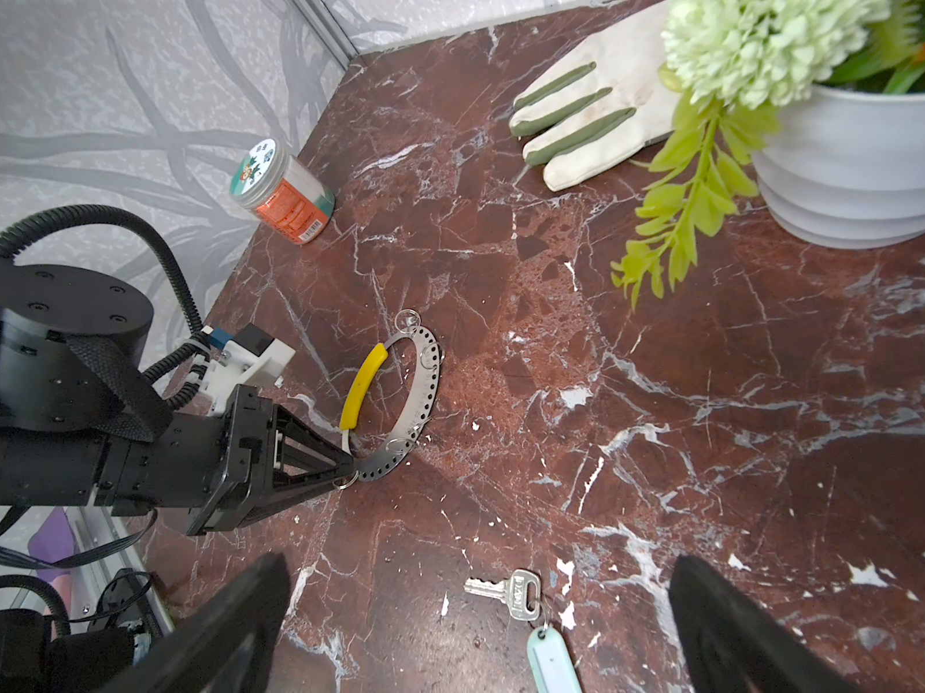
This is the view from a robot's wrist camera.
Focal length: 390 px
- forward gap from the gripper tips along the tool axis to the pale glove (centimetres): 31.6
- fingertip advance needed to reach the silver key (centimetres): 9.4
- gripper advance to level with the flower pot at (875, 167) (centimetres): 10.9
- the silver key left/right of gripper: right
